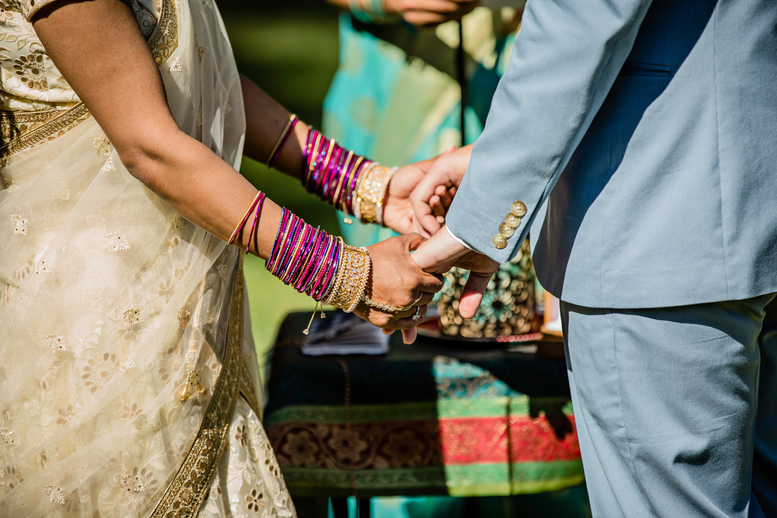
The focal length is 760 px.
Is the thin gold bangle at x=345, y=193 in excess of 70 inches from the lens?
Answer:
No
The gold bracelet in background at x=373, y=192 — depth?
Answer:
36.3 inches
which one is more distant the spot at x=295, y=10 or the spot at x=274, y=239
Answer:
The spot at x=295, y=10
